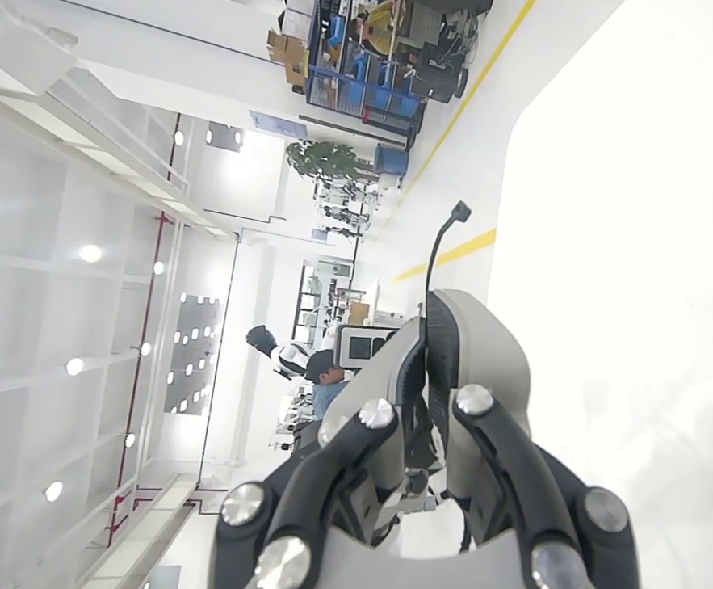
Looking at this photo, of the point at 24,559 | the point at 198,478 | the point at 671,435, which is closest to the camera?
the point at 671,435

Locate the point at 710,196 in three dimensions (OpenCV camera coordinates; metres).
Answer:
(0.273, -0.076, 0.234)

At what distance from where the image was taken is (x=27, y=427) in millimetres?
4734

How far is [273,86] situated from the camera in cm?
501.8

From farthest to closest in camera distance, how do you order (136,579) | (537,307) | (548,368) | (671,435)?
(136,579) → (537,307) → (548,368) → (671,435)

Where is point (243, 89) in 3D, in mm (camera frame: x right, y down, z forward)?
(-1319, -2530, 4985)

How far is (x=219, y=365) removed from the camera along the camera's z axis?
22.236ft

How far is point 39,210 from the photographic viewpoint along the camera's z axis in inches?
193.90

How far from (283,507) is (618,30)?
0.564 metres

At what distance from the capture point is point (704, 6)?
272 millimetres

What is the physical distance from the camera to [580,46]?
1.590m

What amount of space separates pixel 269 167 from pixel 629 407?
25.033ft

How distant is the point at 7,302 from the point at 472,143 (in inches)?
196.23

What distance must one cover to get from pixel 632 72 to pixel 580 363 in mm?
315

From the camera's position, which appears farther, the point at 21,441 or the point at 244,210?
the point at 244,210

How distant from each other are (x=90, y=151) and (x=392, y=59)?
3.885 metres

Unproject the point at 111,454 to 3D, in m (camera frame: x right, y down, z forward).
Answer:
(-3.498, 2.400, 5.998)

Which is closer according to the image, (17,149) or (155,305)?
(17,149)

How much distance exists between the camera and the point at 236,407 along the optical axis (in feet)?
21.914

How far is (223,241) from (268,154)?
5.993ft

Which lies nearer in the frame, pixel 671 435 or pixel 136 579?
pixel 671 435

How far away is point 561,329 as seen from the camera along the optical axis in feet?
1.271

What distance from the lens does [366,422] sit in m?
0.085
